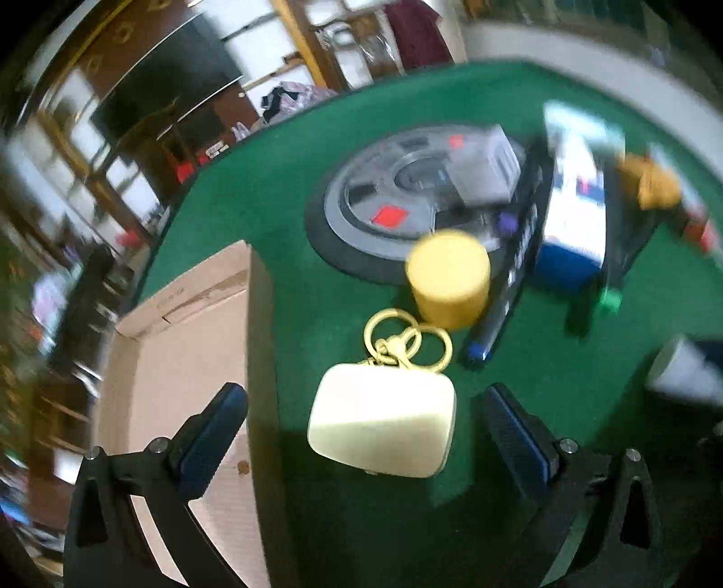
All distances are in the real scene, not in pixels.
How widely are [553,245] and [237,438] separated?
0.189m

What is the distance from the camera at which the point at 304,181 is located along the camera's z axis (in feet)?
0.849

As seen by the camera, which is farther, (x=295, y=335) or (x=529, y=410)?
(x=295, y=335)

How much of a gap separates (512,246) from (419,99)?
0.989 feet

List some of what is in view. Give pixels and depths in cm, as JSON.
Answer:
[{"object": "cream case", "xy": [384, 425], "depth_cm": 9.8}, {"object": "shallow cardboard box", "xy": [181, 362], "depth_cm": 18.1}]

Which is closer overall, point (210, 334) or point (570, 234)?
point (570, 234)

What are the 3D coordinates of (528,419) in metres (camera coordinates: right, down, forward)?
(0.054, 0.037, 0.074)

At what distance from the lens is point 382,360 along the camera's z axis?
0.431 feet

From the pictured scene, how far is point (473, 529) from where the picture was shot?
0.079m

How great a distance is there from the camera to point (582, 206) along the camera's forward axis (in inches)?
4.01

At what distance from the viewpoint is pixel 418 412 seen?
0.319 ft

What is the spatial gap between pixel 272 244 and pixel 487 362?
0.182 metres

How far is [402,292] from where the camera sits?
0.150m

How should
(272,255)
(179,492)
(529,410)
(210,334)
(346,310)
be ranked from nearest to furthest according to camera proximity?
(179,492) → (529,410) → (346,310) → (210,334) → (272,255)

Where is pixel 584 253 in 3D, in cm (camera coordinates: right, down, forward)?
(10.0, -2.4, 9.3)

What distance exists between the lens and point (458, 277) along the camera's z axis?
112mm

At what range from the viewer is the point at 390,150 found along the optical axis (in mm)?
235

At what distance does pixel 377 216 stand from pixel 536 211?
10.7 cm
